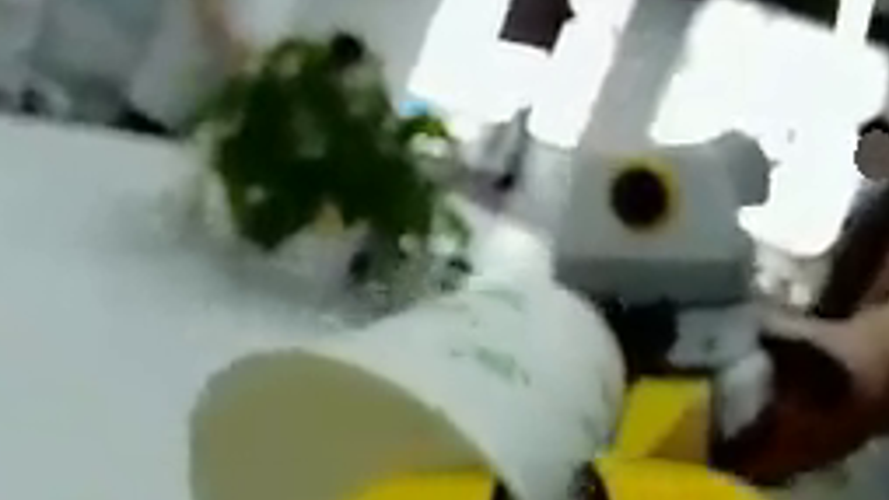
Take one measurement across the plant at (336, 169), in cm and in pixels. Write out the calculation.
Real span: about 32.6 cm
Endpoints: (287, 44), (379, 278)
Apparent span = sqrt((379 - 287)^2 + (278 - 44)^2) = 251 px
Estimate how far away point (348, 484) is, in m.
0.12
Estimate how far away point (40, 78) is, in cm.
194.7
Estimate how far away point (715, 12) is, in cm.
573.3
